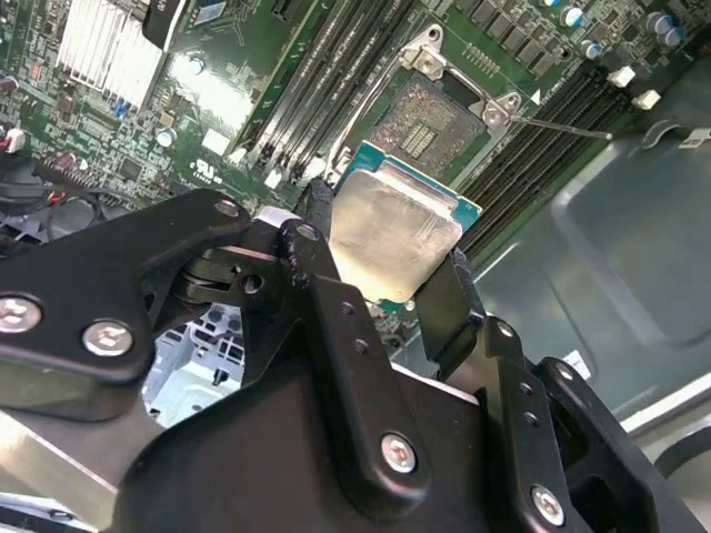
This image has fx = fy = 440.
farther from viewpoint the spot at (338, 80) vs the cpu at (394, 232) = the spot at (338, 80)
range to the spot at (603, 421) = 3.9 inches
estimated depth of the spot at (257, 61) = 9.0 inches
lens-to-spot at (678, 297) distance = 7.0 inches
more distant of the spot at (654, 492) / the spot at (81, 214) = the spot at (81, 214)
